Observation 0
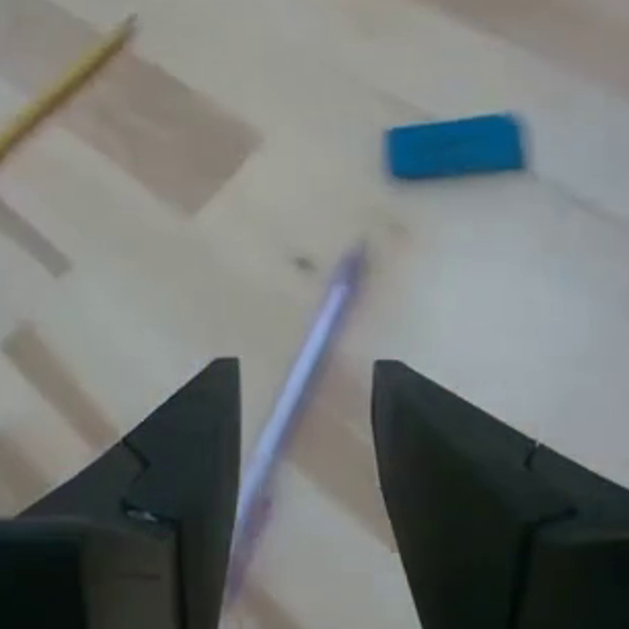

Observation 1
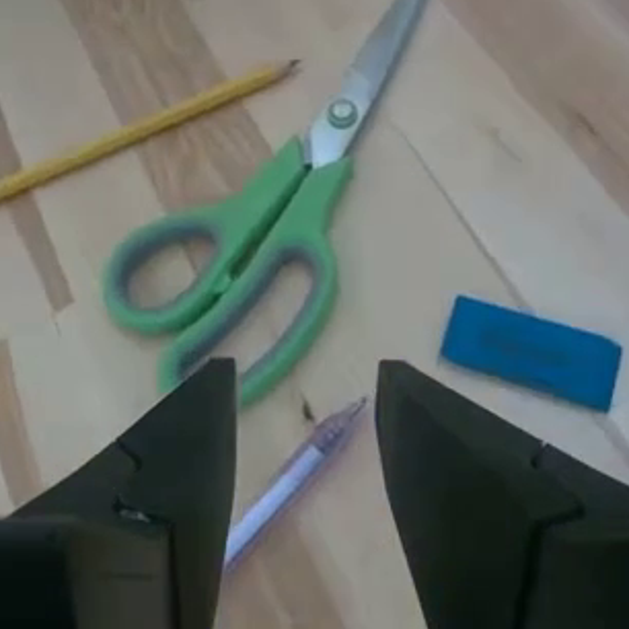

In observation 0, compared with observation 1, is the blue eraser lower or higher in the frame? Higher
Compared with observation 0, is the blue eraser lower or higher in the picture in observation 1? Lower
